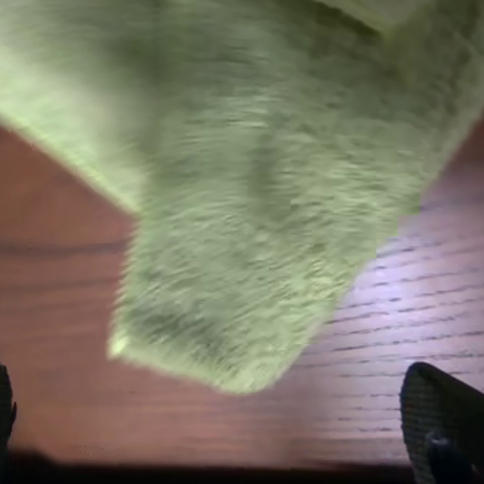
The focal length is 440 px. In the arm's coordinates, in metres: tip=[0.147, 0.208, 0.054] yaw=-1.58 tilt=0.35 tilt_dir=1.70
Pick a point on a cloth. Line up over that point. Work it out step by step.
Cloth: pixel (262, 120)
Going straight down, the gripper lands at: (256, 280)
Gap right in the image: about -0.002 m
Gap up in the image: about 0.048 m
Image right, in the arm's axes = (cos(yaw), sin(yaw)) = (cos(-1.58), sin(-1.58)) = (-0.009, -1.000)
Image up, in the arm's axes = (-sin(yaw), cos(yaw)) = (1.000, -0.009)
Move = gap right * image right + gap up * image up = -0.002 * (-0.009, -1.000) + 0.048 * (1.000, -0.009) = (0.048, 0.002) m
New position = tip + move = (0.147, 0.208) + (0.048, 0.002) = (0.195, 0.210) m
Distance to move = sqrt(0.048^2 + 0.002^2) = 0.048 m
Lined up before moving (within 0.02 m)? 0.048 >= 0.02, so no
